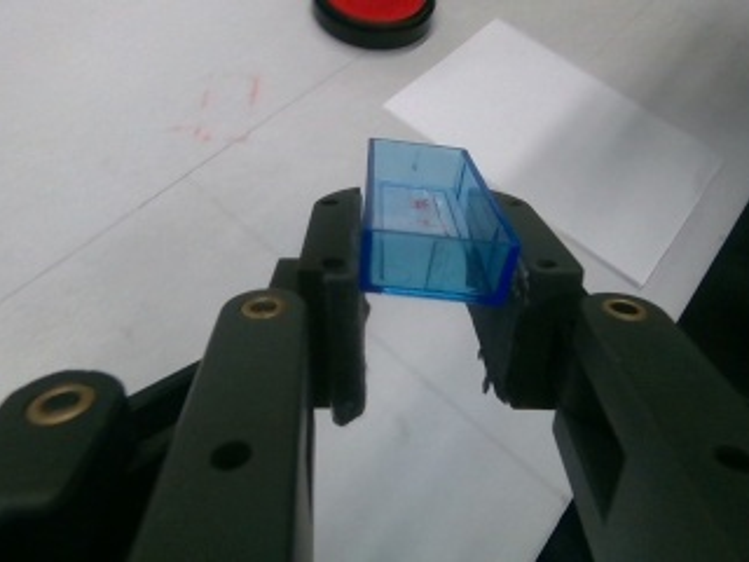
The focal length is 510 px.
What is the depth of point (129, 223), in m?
0.207
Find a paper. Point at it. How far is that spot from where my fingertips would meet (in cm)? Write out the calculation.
Where the fingertips would meet: at (404, 259), depth ≈ 10.8 cm
Paper: at (572, 148), depth ≈ 25.4 cm
Ahead = object depth − fingertip depth = 25.4 − 10.8 = 14.6 cm
Right of the fingertips ≈ 9.1 cm
Down from the fingertips ≈ -6.2 cm
Total distance = √(ahead² + right² + down²) = √(14.6² + 9.1² + (-6.2)²) = 18.3 cm
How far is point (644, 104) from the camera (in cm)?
27.7
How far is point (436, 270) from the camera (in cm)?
8.8
